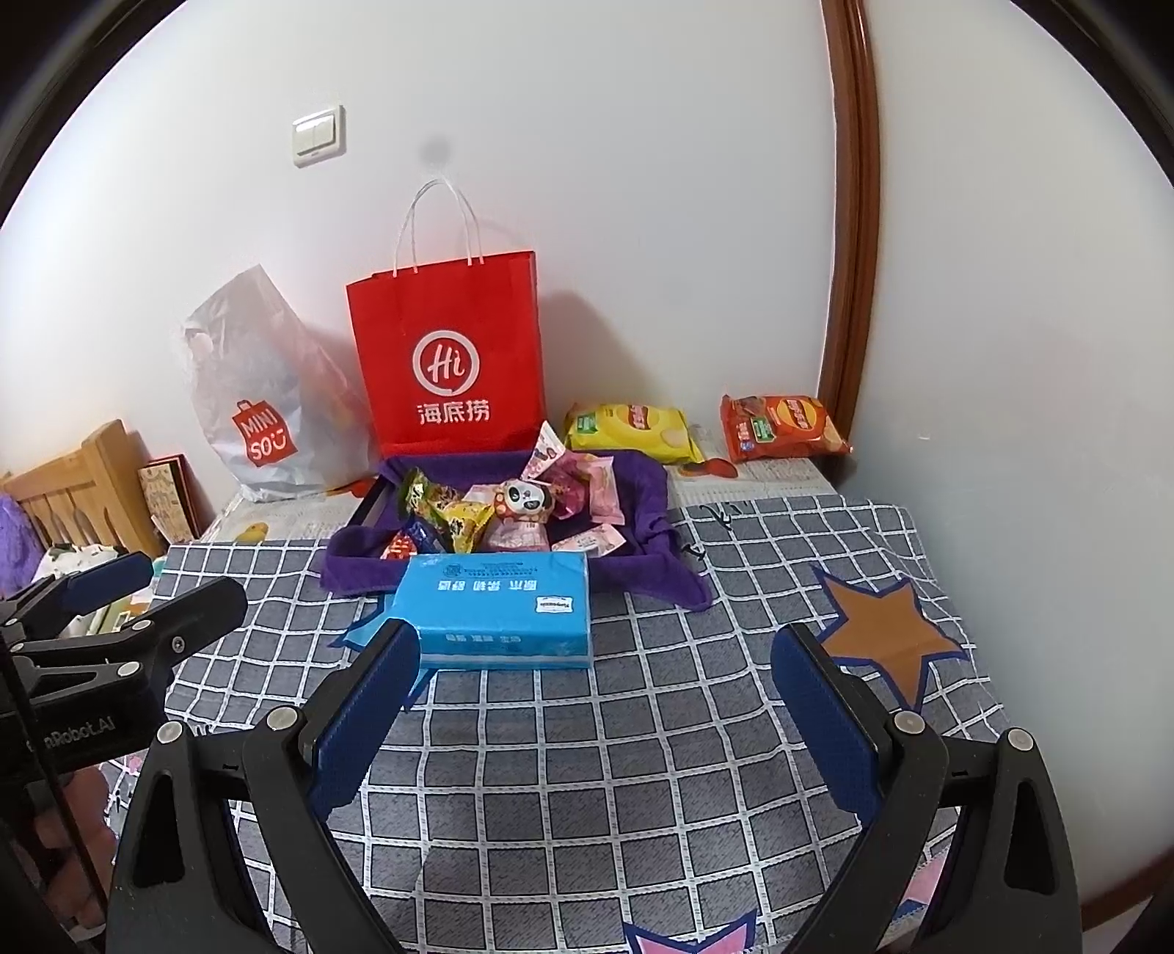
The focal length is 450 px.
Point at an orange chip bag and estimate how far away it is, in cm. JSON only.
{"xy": [772, 425], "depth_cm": 61.4}
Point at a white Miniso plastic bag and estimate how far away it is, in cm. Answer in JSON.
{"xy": [279, 412], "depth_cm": 46.3}
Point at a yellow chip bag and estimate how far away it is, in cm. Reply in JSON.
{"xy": [658, 432], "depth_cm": 60.1}
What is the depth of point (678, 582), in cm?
39.3
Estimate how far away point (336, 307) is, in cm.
55.9
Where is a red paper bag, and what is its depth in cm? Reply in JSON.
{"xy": [446, 336], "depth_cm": 48.5}
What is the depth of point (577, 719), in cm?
30.3
